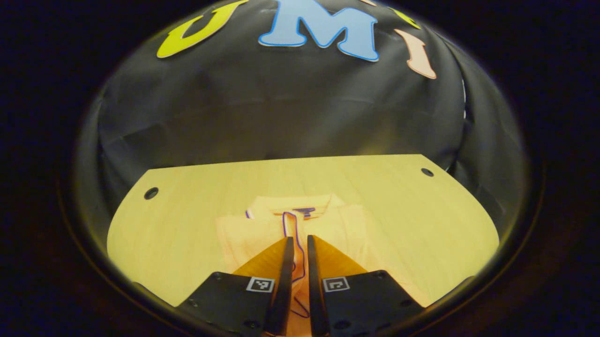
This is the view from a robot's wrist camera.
What's the depth of the orange collared shirt at (x=262, y=231) in this frame in centimeters?
=> approximately 18.6 cm
What's the depth of pixel (x=273, y=109) in this frame in centimeters?
=> approximately 34.1 cm
What's the depth of pixel (x=348, y=278) in this frame in centimeters?
=> approximately 6.3 cm
What's the depth of pixel (x=202, y=223) in this frame in centimeters?
=> approximately 20.0 cm
What's the depth of pixel (x=288, y=121) in this frame in centimeters?
=> approximately 36.8 cm
What's the depth of pixel (x=337, y=62) in this frame in centimeters?
=> approximately 27.3 cm
Is pixel (x=232, y=246) in excess of 22 cm from the lens? True or false?
=> false
